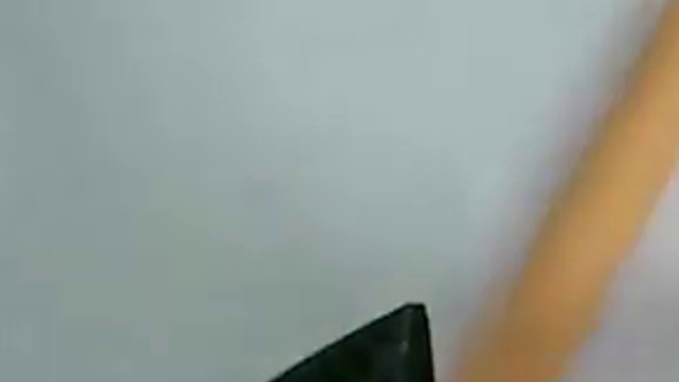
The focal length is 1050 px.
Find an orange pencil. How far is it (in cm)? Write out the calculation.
Pixel: (527, 338)
Endpoints: (498, 303), (581, 345)
Size in pixels = √((581 - 498)² + (345 - 303)²) = 93 px
Real size ≈ 1.4 cm
Distance from the camera = focal length × real size / size in pixels = 1050 × 1.4 / 93 = 15.8 cm
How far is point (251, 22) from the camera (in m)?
0.168
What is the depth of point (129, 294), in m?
0.170
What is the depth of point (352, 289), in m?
0.163
